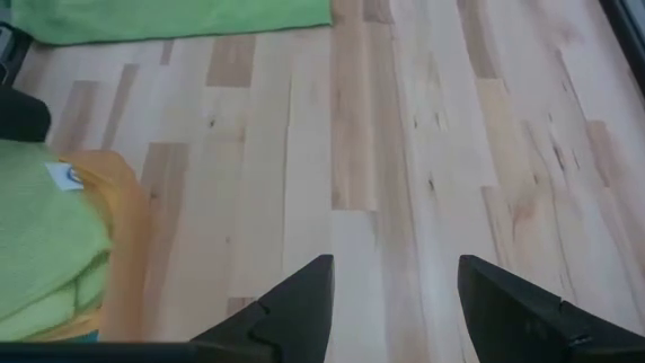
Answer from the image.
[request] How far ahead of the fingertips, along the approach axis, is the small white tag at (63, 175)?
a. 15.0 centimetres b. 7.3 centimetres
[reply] a
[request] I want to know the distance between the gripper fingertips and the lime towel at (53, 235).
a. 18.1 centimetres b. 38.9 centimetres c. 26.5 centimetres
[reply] c
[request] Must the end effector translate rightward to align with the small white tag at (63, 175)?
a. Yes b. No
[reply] b
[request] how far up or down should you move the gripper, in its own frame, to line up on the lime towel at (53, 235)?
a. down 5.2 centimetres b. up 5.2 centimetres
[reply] a
